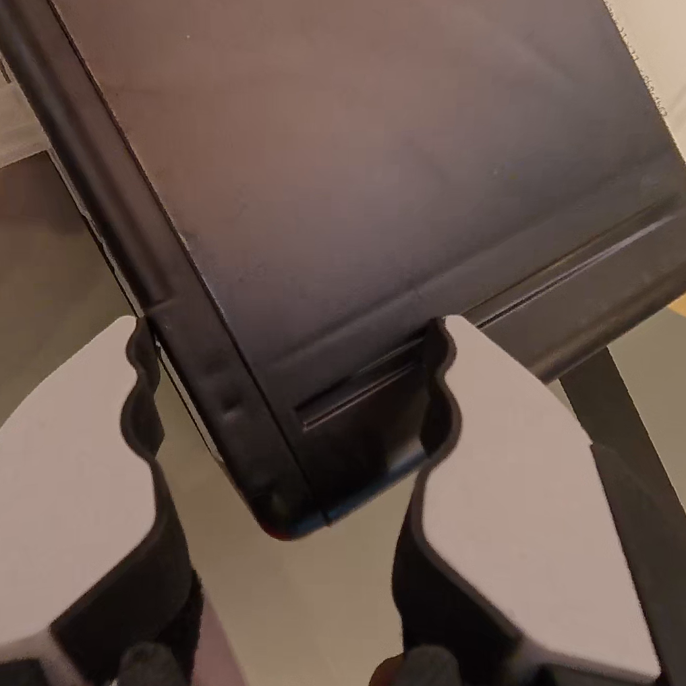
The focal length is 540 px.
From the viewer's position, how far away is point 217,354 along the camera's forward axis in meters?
0.13

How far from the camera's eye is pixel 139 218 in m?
0.13

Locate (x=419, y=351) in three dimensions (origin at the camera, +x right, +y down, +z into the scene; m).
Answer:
(0.018, 0.003, 0.142)

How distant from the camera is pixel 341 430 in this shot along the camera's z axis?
5.24 inches

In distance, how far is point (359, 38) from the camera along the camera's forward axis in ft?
0.49

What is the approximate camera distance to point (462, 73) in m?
0.16

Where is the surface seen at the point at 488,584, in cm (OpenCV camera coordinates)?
(1.7, 3.0, 6.9)

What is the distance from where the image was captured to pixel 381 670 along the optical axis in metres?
0.34

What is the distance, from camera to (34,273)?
0.31 m

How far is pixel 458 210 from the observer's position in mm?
151

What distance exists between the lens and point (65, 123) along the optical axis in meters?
0.12
